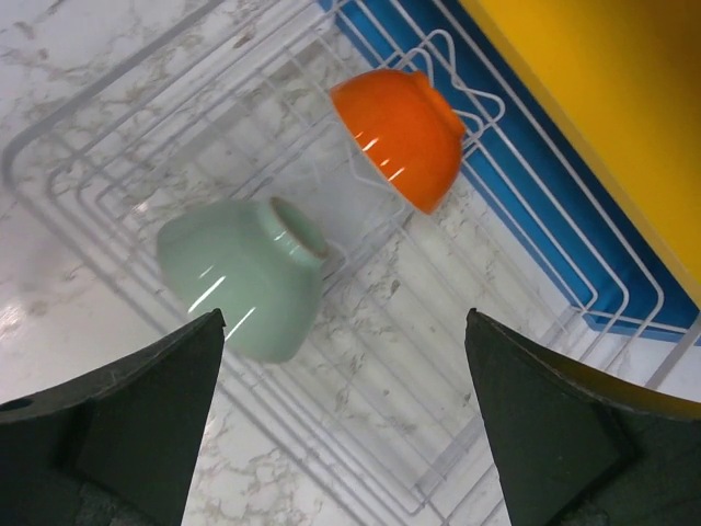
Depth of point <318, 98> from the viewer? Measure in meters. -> The camera is 0.378 m from point <318, 98>.
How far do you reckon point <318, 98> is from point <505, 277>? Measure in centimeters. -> I'd say 24.3 cm.
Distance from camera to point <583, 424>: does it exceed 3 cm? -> yes
